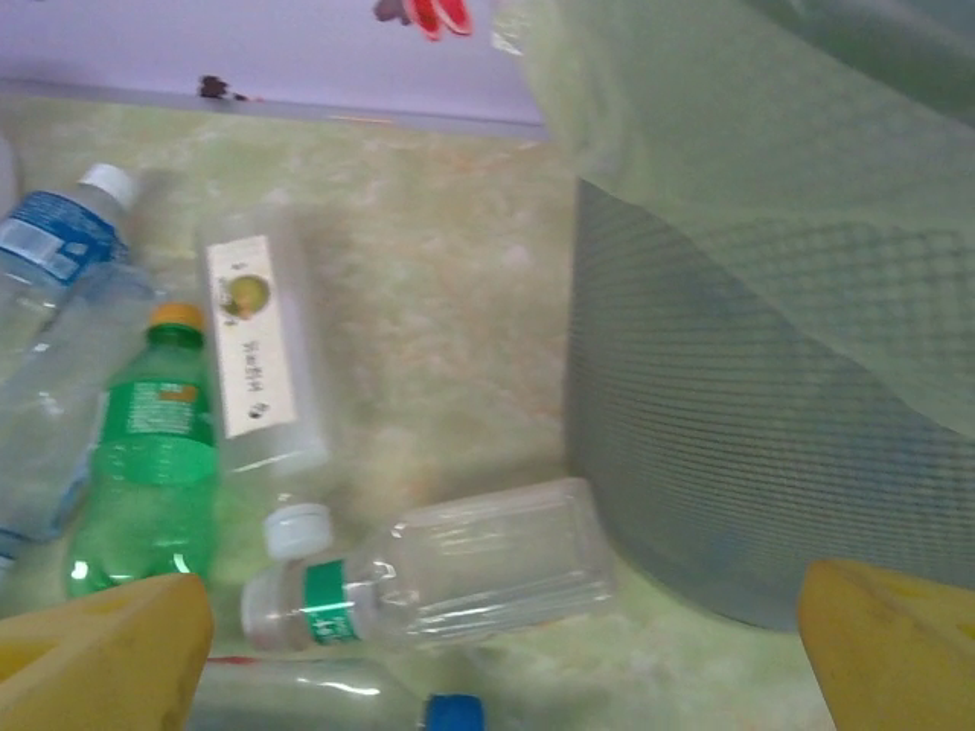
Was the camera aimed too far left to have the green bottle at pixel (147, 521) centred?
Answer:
No
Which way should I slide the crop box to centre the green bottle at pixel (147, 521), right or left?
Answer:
Left
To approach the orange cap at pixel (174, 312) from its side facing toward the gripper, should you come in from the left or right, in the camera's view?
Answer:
Right
